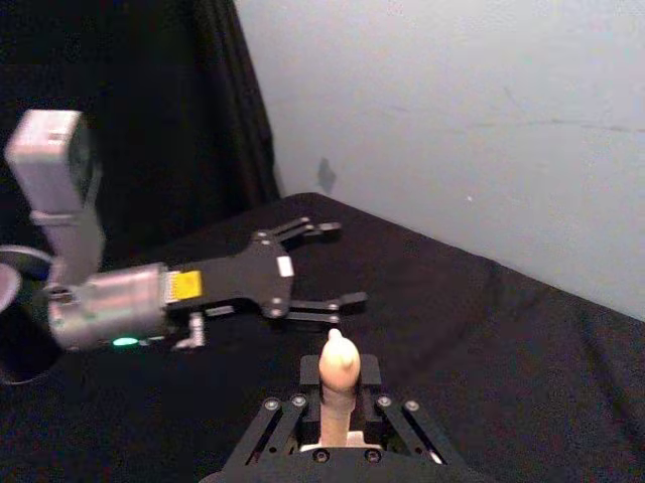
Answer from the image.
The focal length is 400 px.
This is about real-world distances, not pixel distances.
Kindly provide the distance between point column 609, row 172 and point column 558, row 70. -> Roughly 0.101 meters.
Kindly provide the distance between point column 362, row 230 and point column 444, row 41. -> Roughly 0.293 meters.
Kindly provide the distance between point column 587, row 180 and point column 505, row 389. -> Roughly 0.209 meters.
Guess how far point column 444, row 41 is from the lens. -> Roughly 0.437 meters.
